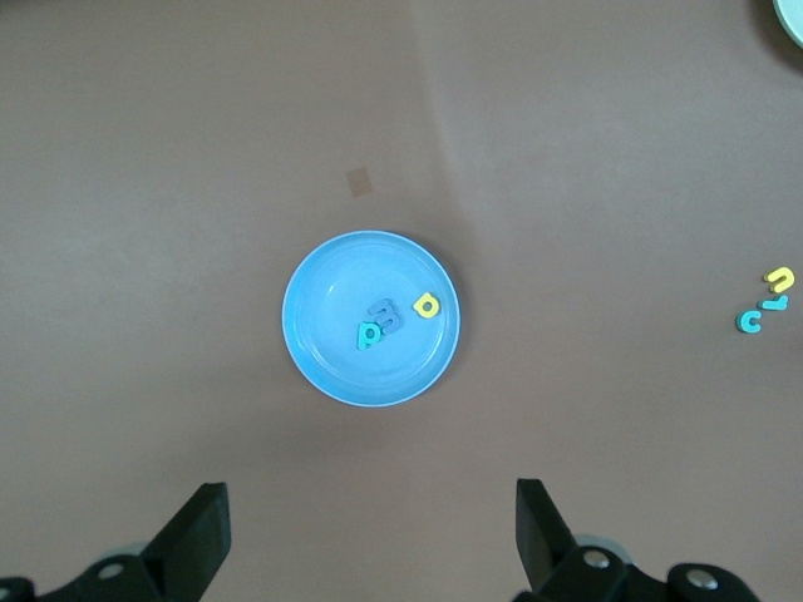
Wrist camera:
- Would you say the blue plate at (355, 289) is wider than 9 cm?
(A) Yes
(B) No
- A
- Depth reading at the blue plate at (355, 289)?
(A) 5.5 cm
(B) 55.6 cm
(C) 25.7 cm
(D) 11.9 cm
- B
